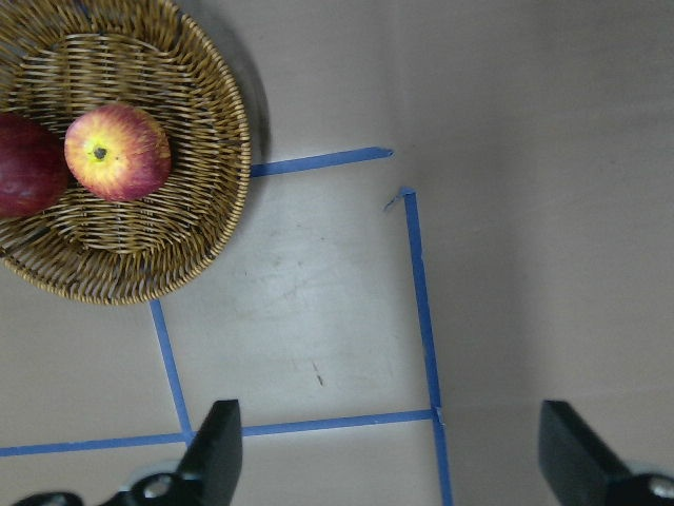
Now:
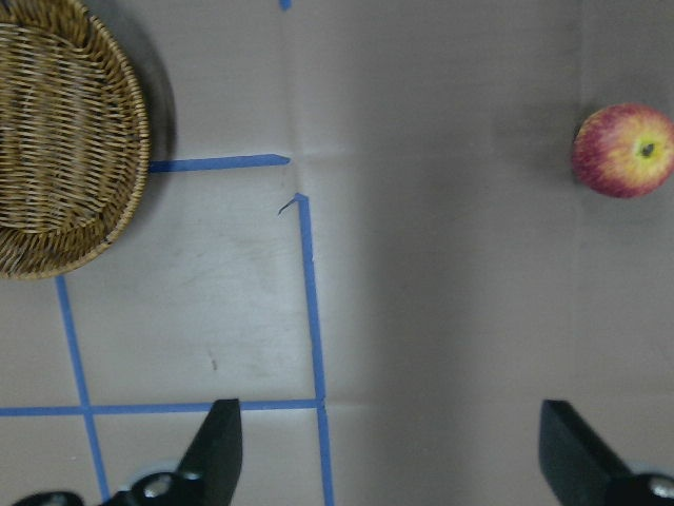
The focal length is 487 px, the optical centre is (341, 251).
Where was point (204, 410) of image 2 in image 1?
[311, 429]
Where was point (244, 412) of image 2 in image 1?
[354, 428]
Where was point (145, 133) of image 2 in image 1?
[246, 136]
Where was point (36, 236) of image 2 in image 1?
[129, 256]
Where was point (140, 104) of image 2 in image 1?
[239, 105]
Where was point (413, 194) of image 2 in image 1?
[531, 178]
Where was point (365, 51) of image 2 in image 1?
[473, 26]
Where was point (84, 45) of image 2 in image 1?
[171, 48]
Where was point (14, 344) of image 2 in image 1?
[108, 370]
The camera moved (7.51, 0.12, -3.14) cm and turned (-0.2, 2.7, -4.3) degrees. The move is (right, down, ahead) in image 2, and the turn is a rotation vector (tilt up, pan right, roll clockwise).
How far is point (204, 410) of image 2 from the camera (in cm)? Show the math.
Same point in image 1: (311, 429)
Lens distortion: small
With the camera's turn undone = (311, 429) rotated by (0.2, -2.7, 4.3) degrees = (275, 424)
Parallax in x = 275 − 204 = 71 px
Pixels from centre = 275 − 341 = -66 px
Depth = (focal length × move right − pixels from centre × move ahead) ÷ parallax = (487 × 7.51 − (-66) × (-3.14)) ÷ 71 = (3657.37 − 207.24) ÷ 71 = 3450.13 ÷ 71 = 48.6 cm
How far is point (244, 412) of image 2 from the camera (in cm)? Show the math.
Same point in image 1: (354, 428)
Lens distortion: small
With the camera's turn undone = (354, 428) rotated by (0.2, -2.7, 4.3) degrees = (318, 426)
Parallax in x = 318 − 244 = 74 px
Pixels from centre = 318 − 341 = -23 px
Depth = (focal length × move right − pixels from centre × move ahead) ÷ parallax = (487 × 7.51 − (-23) × (-3.14)) ÷ 74 = (3657.37 − 72.22) ÷ 74 = 3585.15 ÷ 74 = 48.4 cm
